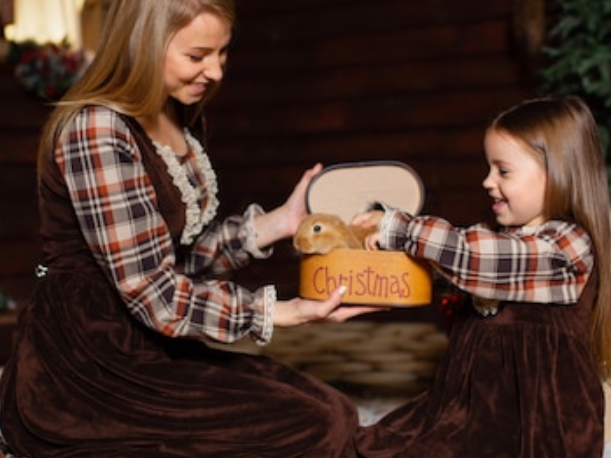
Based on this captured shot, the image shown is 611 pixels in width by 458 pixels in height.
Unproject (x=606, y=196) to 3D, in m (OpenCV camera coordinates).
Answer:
(0.67, -0.07, 2.43)

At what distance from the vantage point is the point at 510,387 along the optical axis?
2.37m

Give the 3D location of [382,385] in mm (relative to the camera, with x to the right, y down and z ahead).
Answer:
(265, 538, 3774)

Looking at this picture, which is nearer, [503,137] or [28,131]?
[503,137]

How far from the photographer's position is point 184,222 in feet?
8.25

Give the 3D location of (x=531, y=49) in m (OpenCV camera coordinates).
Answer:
(1.08, -0.85, 5.16)

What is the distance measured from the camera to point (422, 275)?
2.35 metres

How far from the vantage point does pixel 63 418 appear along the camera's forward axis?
2315 millimetres

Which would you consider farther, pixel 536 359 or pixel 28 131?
pixel 28 131

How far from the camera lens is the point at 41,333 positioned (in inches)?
94.0

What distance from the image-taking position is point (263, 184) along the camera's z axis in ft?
21.2

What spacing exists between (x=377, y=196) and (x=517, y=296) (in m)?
0.48

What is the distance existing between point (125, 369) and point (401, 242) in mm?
646

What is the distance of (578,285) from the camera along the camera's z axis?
238cm

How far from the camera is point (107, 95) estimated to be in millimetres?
2327

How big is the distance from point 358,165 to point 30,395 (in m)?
0.95

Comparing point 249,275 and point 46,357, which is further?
point 249,275

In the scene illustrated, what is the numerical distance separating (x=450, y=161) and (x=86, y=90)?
3.60 meters

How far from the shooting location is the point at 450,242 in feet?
7.53

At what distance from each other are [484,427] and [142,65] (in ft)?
3.49

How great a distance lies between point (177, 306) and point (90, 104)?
0.46m
